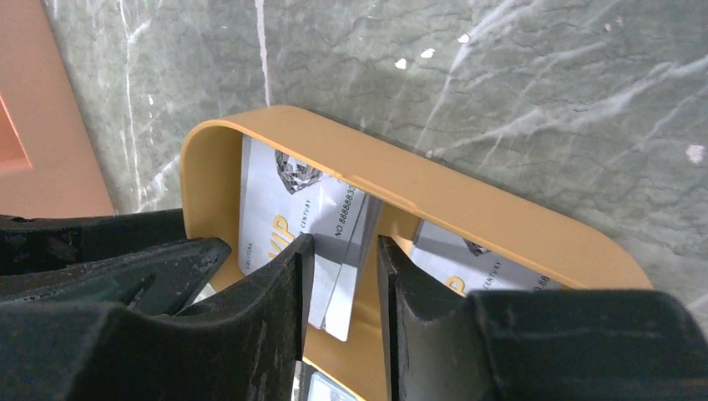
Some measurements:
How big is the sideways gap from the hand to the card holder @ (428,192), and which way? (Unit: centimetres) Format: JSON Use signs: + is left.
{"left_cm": -2.7}
